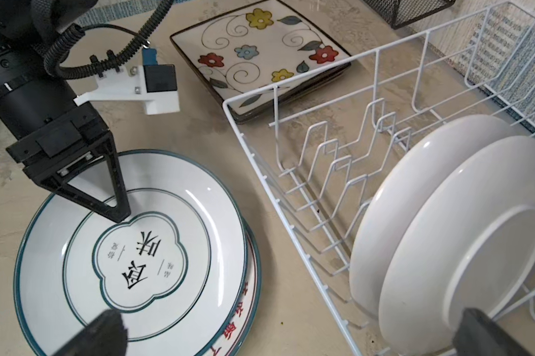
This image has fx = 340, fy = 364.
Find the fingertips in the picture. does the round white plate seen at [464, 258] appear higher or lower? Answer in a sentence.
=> The round white plate seen at [464, 258] is higher in the picture.
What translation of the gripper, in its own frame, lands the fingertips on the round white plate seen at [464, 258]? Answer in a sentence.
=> Move the gripper 12.1 cm right, 8.8 cm down and 11.3 cm forward.
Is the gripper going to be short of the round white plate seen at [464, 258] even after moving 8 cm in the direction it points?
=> yes
